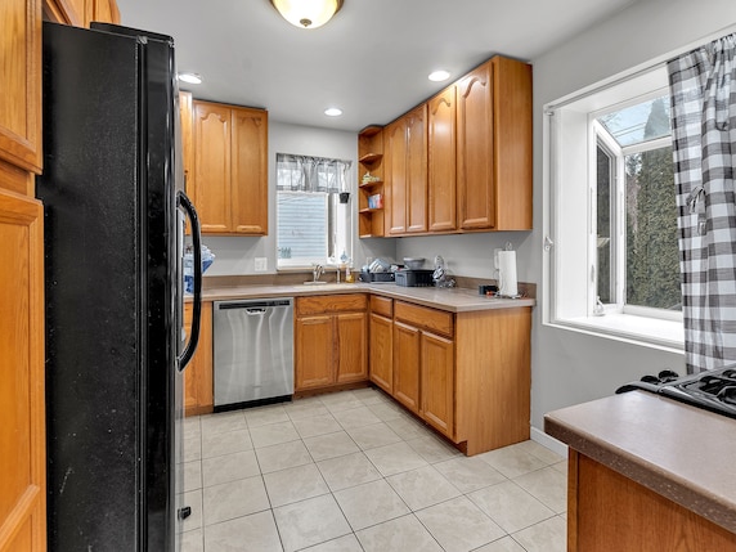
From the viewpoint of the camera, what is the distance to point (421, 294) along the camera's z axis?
2.97 metres

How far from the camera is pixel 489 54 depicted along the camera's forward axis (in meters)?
2.44

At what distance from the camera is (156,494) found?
2.93 ft

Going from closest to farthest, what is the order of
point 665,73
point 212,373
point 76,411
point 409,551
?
point 76,411
point 409,551
point 665,73
point 212,373

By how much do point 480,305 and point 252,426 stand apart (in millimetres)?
1839

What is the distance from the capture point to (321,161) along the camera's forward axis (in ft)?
12.9

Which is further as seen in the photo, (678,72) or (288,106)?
(288,106)

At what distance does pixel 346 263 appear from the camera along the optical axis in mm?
4073

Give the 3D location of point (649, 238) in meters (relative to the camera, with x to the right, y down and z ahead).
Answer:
(1.63, -0.22, 2.24)

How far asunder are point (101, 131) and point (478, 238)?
270cm

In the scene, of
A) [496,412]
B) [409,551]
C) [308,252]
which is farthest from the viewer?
[308,252]

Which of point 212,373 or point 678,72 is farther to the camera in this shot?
point 212,373

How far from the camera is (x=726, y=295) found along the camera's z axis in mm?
1610

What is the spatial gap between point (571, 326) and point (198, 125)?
3139mm

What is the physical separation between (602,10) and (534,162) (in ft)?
2.74

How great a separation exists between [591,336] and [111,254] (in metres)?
2.32

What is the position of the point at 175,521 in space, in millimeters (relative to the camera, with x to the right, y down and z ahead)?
(-513, 654, 1016)

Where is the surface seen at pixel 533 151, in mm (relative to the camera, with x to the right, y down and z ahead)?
(1090, -823, 2535)

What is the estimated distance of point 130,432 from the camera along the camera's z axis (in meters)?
0.86

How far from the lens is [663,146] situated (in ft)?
7.09

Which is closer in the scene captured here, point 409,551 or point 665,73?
point 409,551

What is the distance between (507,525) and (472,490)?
28cm

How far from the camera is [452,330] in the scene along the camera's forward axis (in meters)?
2.39
